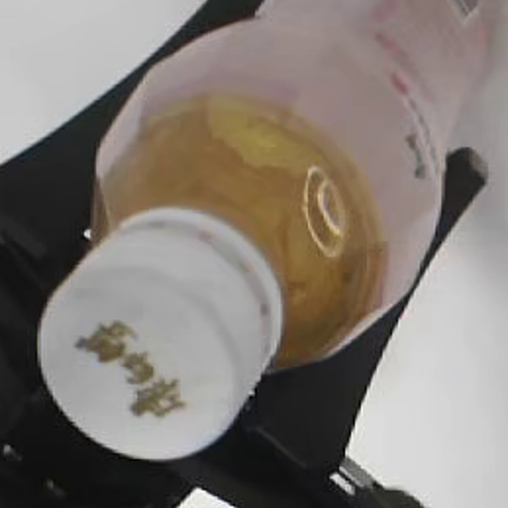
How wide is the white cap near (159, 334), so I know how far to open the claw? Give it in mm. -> Approximately 39 millimetres.
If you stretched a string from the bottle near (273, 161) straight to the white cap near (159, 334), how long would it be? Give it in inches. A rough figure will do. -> 2 inches or so.
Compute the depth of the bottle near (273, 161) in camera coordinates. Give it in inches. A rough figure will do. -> Depth: 7 inches.
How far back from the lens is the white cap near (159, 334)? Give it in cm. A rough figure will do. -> Approximately 14 centimetres.
